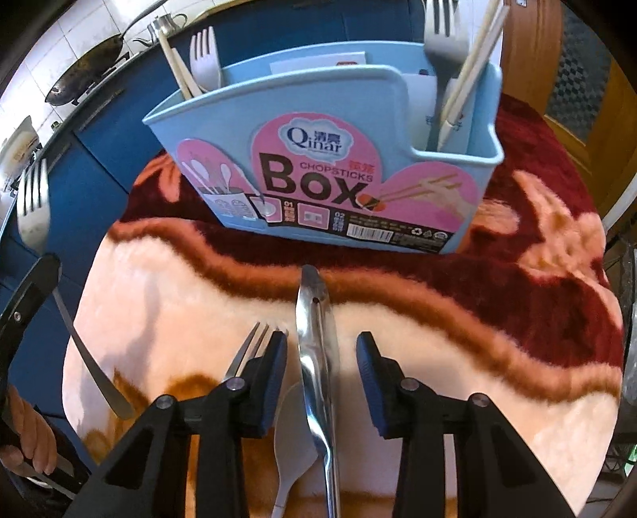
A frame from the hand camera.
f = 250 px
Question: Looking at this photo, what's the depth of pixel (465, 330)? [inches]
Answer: 4.6 inches

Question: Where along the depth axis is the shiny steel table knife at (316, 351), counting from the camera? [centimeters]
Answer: 11.9 centimeters

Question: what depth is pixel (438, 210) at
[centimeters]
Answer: 10.8 centimeters

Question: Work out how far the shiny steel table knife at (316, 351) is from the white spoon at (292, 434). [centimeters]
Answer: 4.8 centimeters

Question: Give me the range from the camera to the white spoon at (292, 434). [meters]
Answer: 0.109 meters

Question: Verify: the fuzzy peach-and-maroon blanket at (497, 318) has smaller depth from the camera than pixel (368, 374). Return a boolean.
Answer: false

